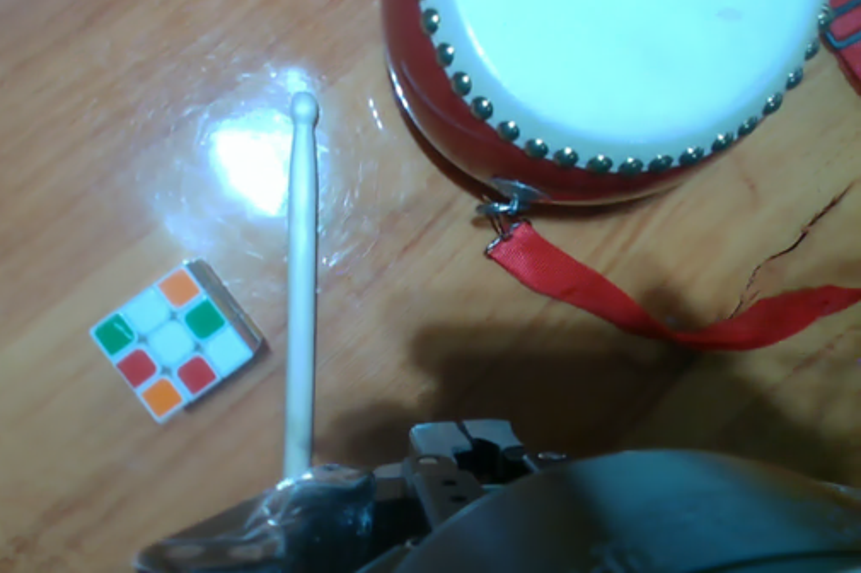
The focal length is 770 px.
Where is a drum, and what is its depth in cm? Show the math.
Pixel: (590, 72)
Opposite edges: (392, 81), (800, 81)
Size in the image = 800 − 392 = 408 px
Physical size ≈ 16.3 cm
Distance from the camera = focal length × physical size / size in the image = 770 × 16.3 / 408 = 30.8 cm
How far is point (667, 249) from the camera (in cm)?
41.2
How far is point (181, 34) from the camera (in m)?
0.405
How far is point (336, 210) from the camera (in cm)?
40.9
